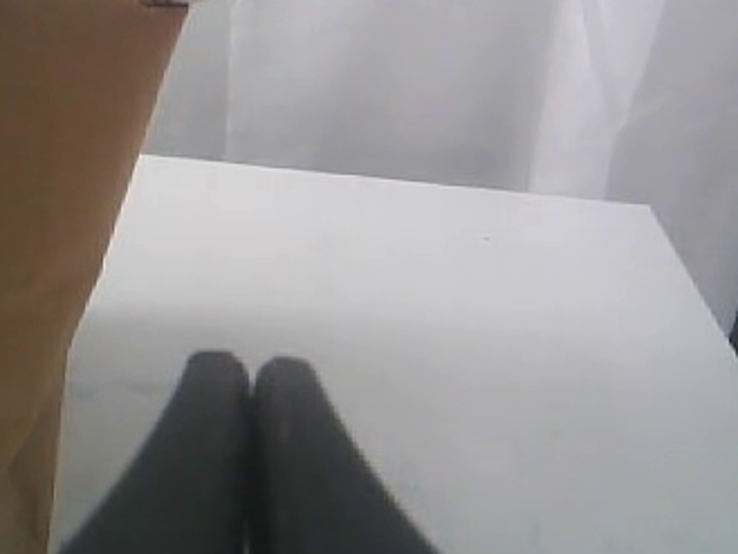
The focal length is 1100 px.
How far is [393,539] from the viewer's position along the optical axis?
86 millimetres

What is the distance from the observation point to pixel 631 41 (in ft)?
2.65

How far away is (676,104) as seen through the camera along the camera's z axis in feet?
2.74

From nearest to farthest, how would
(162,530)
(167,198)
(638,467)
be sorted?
1. (162,530)
2. (638,467)
3. (167,198)

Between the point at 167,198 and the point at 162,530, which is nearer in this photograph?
the point at 162,530

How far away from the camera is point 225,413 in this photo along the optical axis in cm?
10.2

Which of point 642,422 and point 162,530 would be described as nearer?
point 162,530

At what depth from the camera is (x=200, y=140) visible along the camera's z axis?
2.781 ft

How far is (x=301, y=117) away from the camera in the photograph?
840mm

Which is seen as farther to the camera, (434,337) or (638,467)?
(434,337)

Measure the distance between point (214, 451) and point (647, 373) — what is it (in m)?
0.55

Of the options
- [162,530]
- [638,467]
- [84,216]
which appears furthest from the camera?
[638,467]

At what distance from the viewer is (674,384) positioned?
24.39 inches

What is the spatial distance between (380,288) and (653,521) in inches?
7.98

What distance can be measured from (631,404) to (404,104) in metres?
0.33

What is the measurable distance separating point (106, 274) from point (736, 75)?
485mm

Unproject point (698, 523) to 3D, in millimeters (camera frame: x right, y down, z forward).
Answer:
(144, 107, 530)

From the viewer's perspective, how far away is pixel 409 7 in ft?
2.62

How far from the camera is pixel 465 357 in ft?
2.00

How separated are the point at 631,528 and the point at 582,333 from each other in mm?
148

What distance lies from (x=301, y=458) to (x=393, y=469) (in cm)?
43.7

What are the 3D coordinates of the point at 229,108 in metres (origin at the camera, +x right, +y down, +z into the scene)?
(-0.106, -0.128, 0.833)

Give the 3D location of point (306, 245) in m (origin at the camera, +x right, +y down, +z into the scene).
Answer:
(-0.039, -0.019, 0.687)
